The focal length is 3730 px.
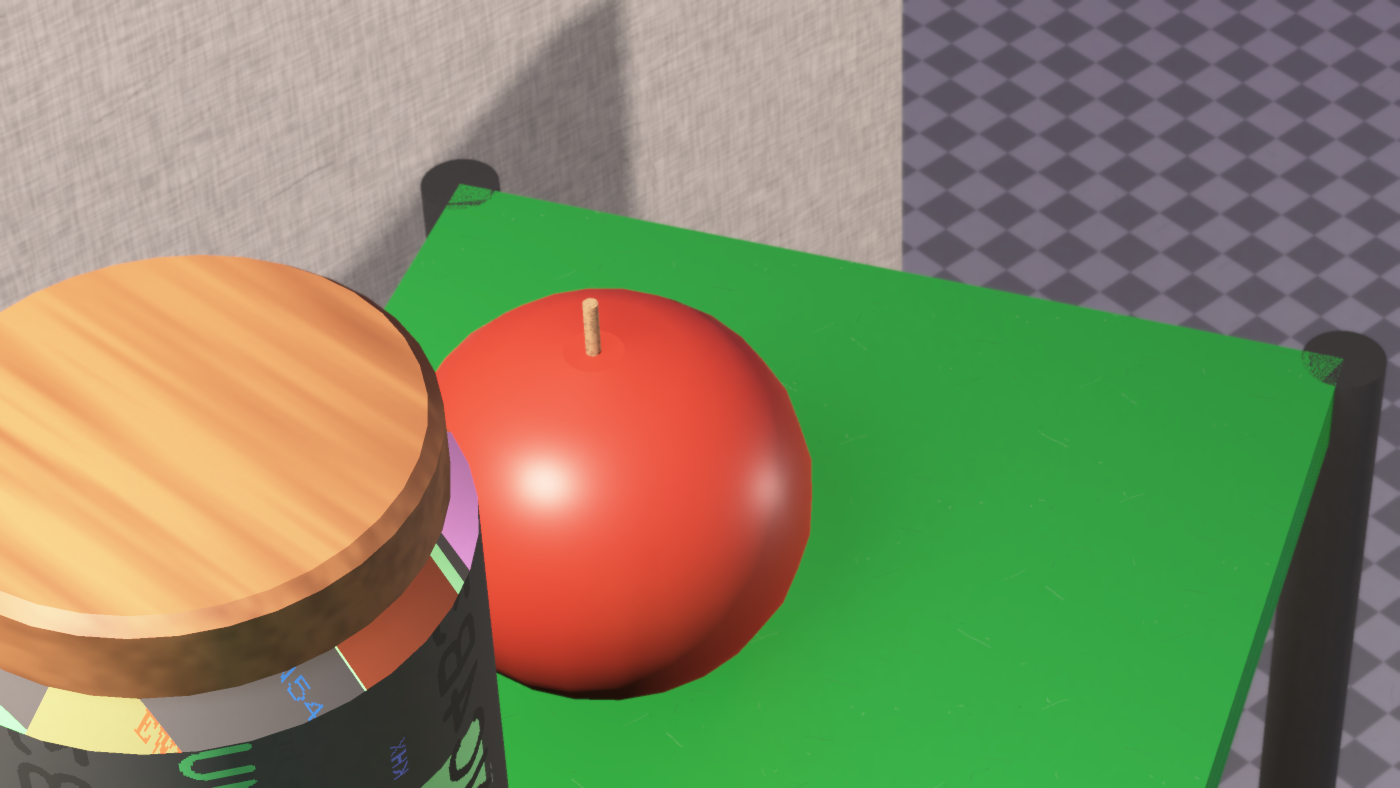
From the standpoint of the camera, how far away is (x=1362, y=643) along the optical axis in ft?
8.678

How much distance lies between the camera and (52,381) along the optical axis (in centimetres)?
49.7

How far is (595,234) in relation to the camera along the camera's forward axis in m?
0.716

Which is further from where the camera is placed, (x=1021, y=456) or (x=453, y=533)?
(x=1021, y=456)

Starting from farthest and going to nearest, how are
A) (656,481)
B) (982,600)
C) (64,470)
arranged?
1. (982,600)
2. (656,481)
3. (64,470)

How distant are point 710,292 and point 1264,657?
78.24 inches

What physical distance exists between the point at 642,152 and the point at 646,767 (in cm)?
77.8

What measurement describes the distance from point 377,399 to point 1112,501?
0.202 meters

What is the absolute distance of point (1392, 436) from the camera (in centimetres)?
279.9

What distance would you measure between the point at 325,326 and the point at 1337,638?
0.286m

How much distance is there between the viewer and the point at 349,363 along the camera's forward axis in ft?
1.633

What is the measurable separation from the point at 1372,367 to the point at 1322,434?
0.018 meters

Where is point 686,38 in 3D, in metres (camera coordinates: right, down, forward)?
(-0.005, -0.130, 1.362)

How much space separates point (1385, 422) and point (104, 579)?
2.415 meters

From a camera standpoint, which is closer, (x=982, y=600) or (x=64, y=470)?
(x=64, y=470)

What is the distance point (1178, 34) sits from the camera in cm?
317.0

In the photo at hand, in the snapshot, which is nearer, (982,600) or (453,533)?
(453,533)

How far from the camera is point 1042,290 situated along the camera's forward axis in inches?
115.54

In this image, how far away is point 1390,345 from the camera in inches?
113.13

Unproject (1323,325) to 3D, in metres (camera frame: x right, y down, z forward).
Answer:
(0.484, -0.053, 2.893)

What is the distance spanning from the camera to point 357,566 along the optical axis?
473 millimetres

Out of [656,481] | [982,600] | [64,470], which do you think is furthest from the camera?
[982,600]

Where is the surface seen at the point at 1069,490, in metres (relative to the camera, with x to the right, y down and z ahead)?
(0.065, 0.017, 0.660)
